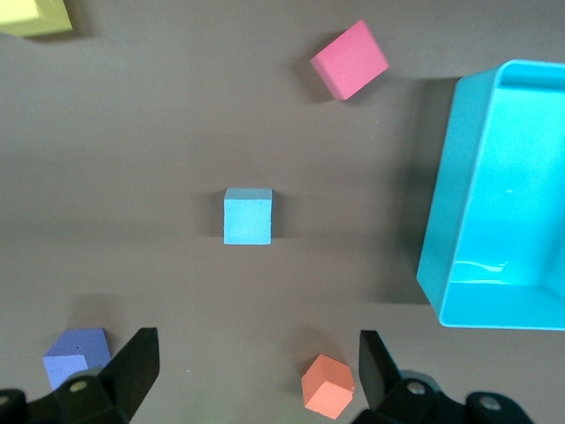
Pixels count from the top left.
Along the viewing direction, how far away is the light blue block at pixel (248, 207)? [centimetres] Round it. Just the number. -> 42
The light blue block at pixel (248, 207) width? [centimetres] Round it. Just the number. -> 6
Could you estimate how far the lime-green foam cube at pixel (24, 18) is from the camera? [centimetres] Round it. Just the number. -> 35
